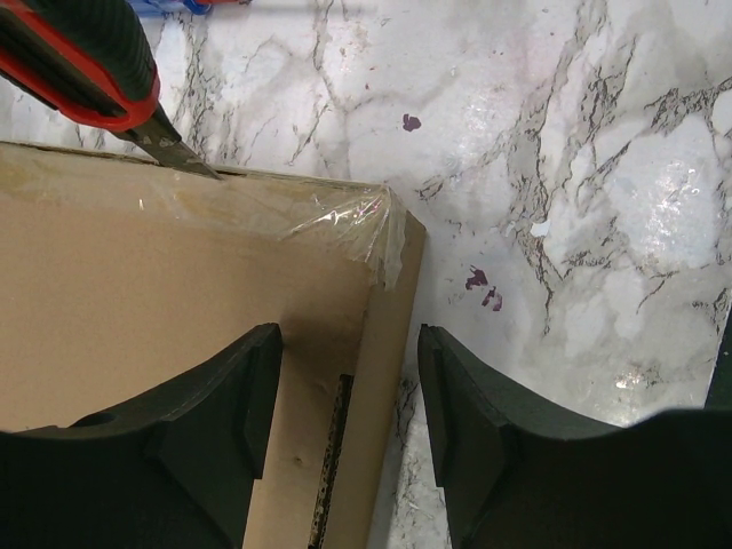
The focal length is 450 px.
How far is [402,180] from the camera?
209 millimetres

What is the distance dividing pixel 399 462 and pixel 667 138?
17.6 centimetres

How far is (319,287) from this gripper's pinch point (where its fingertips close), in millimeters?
19

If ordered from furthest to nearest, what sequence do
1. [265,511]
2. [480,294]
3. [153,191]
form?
[480,294], [153,191], [265,511]

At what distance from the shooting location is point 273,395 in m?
0.139

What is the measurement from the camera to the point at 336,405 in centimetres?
14.7

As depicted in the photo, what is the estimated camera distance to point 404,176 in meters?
0.209

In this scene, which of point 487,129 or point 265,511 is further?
point 487,129

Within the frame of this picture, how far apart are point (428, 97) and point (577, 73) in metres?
0.064

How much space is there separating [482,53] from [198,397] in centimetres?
19.0

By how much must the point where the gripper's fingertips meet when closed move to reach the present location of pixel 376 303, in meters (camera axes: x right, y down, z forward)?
(0.009, -0.011, 0.004)

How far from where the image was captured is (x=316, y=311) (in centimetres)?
15.1

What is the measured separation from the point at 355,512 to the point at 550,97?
0.190 m

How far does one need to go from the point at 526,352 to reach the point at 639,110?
0.357 ft

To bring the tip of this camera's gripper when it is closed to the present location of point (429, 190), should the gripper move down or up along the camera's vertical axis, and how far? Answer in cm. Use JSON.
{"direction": "up", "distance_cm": 6.0}

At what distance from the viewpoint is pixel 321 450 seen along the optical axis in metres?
0.147

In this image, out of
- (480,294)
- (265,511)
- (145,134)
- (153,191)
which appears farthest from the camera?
(480,294)

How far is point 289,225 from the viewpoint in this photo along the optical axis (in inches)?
6.16

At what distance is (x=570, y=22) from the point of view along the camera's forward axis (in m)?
0.190

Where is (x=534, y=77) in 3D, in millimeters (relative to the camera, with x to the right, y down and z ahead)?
(72, -88, 193)

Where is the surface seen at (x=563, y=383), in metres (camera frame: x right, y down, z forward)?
(0.079, 0.042, 0.183)

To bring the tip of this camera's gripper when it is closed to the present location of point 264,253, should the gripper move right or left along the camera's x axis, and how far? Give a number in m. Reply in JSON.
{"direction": "left", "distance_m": 0.030}

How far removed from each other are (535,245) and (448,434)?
0.113 metres

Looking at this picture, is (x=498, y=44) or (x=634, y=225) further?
(x=498, y=44)

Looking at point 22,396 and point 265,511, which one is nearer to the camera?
point 265,511

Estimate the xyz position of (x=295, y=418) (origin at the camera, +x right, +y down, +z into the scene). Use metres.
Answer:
(-0.025, 0.046, 0.150)

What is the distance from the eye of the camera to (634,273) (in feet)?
0.581
